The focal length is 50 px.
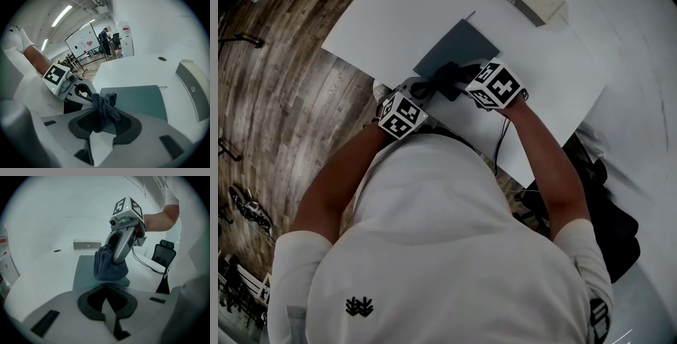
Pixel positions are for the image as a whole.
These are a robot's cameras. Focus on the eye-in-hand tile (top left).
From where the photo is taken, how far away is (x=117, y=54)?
1.776 m

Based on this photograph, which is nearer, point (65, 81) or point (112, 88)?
point (65, 81)

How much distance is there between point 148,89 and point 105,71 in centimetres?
24.7

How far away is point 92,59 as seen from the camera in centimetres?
344.6

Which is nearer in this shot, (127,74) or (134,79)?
(134,79)

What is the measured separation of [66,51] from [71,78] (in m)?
5.484

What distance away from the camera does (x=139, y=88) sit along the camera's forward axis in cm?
15.3

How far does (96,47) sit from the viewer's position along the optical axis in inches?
58.97

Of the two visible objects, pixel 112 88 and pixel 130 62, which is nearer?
pixel 112 88

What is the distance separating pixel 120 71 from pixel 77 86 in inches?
8.77

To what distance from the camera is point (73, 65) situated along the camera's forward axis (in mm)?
3190

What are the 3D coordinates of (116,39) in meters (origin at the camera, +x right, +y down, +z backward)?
(0.452, -1.754, -1.567)

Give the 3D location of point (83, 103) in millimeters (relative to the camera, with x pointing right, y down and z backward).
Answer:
(-67, 64, -142)

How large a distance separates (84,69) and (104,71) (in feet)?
9.888

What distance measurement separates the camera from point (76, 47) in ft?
4.938

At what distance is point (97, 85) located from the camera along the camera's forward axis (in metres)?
0.251

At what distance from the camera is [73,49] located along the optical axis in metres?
1.557
